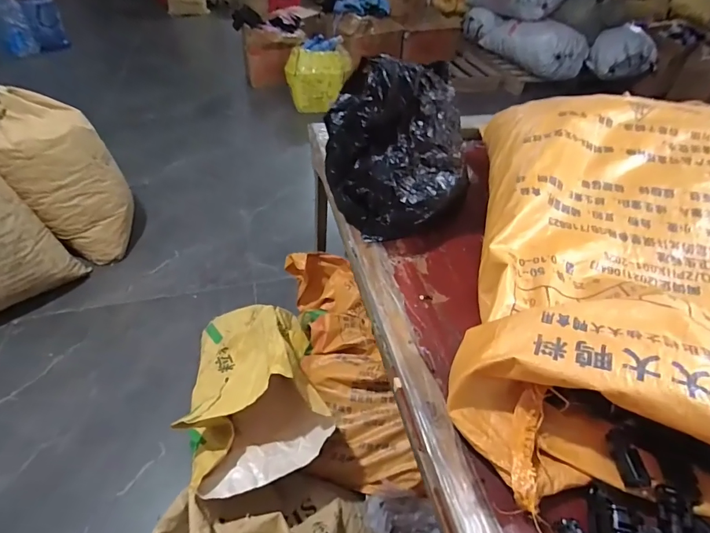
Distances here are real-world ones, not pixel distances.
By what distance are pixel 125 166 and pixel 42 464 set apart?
143.4 centimetres

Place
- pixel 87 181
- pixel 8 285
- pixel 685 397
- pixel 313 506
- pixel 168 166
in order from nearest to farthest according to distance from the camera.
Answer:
pixel 685 397 < pixel 313 506 < pixel 8 285 < pixel 87 181 < pixel 168 166

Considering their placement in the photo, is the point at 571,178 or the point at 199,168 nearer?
the point at 571,178

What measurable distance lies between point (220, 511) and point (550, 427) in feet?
2.123

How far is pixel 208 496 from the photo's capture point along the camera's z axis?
70.7cm

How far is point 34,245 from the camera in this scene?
132.1cm

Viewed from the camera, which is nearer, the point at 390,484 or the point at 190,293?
the point at 390,484

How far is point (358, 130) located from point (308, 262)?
588 mm

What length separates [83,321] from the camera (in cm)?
134.9

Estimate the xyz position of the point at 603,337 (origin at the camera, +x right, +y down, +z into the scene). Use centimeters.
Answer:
(24.6, 7.0, 39.5)

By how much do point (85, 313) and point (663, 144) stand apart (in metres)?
1.645

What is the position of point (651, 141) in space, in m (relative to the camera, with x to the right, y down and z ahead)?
(0.501, -0.211, 0.673)

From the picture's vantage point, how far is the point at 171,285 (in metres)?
1.507

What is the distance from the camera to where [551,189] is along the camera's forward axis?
61.6 cm

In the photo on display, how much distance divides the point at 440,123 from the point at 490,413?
433mm

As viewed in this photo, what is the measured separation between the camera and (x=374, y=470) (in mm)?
904

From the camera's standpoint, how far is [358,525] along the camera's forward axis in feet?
2.838

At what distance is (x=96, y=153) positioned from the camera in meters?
1.444

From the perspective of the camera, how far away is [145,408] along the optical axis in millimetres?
1169

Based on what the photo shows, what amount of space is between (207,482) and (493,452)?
555 mm

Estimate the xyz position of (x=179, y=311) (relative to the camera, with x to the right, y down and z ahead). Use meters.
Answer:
(-0.591, 0.151, 1.341)

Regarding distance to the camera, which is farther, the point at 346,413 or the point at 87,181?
the point at 87,181

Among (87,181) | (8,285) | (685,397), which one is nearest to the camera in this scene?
(685,397)
